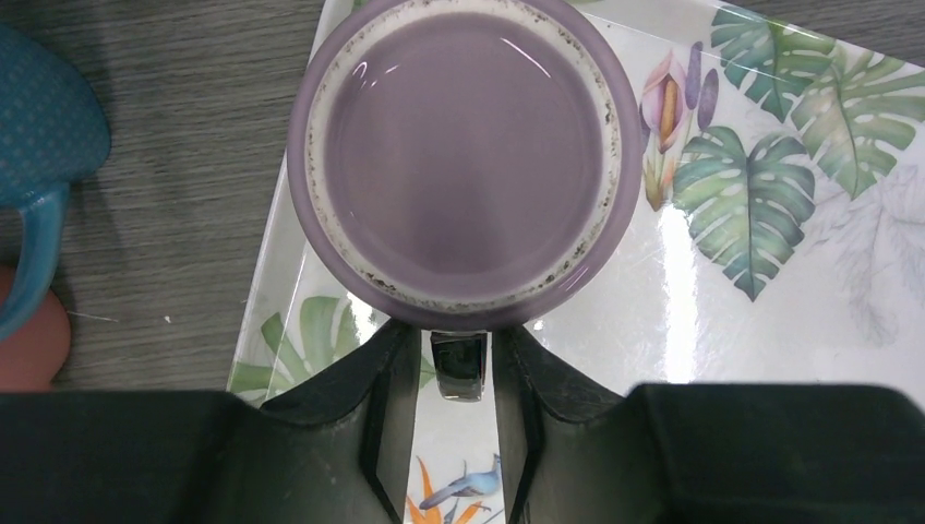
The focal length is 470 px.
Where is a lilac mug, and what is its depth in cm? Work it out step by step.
Pixel: (464, 153)
Edge pixels: (288, 165), (639, 165)
Size in pixels = 639 - 288 = 351 px
Actual size: about 7.7 cm
Depth = focal length * actual size / size in pixels = 470 * 7.7 / 351 = 10.3 cm
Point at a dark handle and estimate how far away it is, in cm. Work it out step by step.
Pixel: (459, 371)
Edge pixels: (434, 366), (484, 368)
Size in pixels = sqrt((484 - 434)^2 + (368 - 366)^2) = 50 px
Actual size: about 1.6 cm
Depth = focal length * actual size / size in pixels = 470 * 1.6 / 50 = 15.0 cm
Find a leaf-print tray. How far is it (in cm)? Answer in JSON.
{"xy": [764, 273], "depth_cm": 19.0}
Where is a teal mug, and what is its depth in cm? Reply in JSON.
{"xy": [44, 142], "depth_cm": 15.9}
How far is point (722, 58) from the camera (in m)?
0.179
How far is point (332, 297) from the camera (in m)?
0.200
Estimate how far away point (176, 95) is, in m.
0.193
